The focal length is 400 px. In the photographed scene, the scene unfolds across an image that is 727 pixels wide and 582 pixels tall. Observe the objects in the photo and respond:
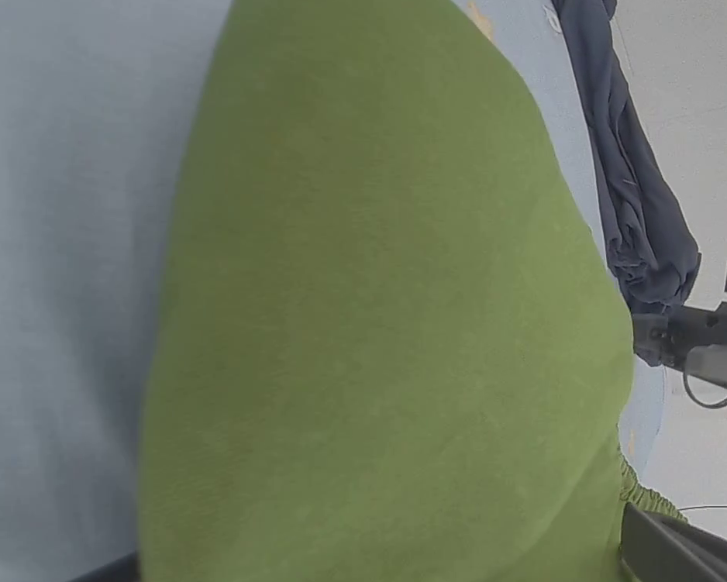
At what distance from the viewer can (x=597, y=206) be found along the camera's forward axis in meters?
0.34

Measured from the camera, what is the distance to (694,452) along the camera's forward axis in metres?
0.63

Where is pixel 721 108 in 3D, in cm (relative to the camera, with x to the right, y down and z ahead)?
(74.3, -41.7, 60.9)

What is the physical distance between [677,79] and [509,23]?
30.83 inches

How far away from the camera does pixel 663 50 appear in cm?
69.2

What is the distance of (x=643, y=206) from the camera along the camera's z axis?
0.36 m

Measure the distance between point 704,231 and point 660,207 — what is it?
0.49m

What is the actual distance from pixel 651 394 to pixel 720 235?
0.41 m

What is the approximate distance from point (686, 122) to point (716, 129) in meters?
0.07

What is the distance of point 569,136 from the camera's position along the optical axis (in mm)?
311

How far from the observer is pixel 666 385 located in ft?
2.23

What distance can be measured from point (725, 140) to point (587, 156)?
0.63m

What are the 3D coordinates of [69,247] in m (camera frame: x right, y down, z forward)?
(-0.062, -0.010, 0.076)

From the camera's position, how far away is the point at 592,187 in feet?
1.10

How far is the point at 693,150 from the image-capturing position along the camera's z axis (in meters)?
0.66

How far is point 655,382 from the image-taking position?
0.57m

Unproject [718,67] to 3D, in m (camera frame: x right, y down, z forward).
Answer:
(0.750, -0.520, 0.604)

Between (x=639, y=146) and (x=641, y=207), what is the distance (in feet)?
0.22
